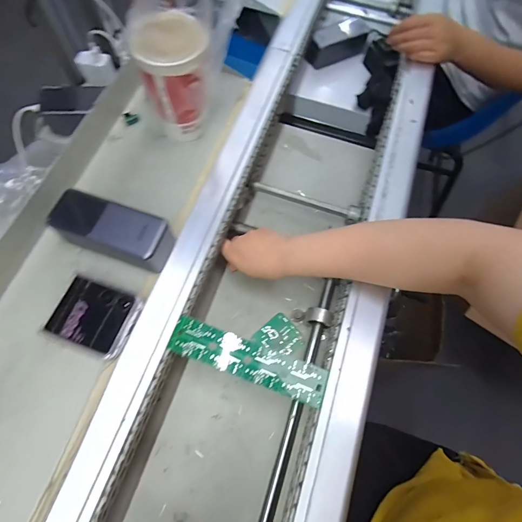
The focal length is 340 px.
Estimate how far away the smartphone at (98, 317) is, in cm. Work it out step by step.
Edges: (59, 301), (130, 333)
Physical size parallel to the image plane ≈ 8.6 cm
Apparent size = √((130 − 59)² + (333 − 301)²) = 78 px
Distance from the camera = focal length × physical size ÷ apparent size = 340 × 8.6 ÷ 78 = 37.5 cm
